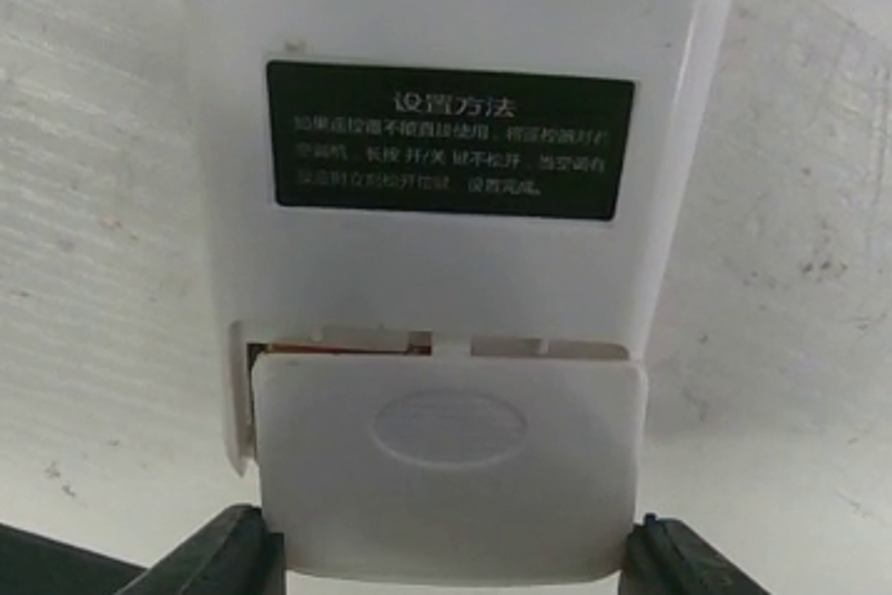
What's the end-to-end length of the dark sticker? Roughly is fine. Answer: That's around 4 centimeters.
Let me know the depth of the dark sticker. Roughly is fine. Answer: Estimated at 11 centimeters.
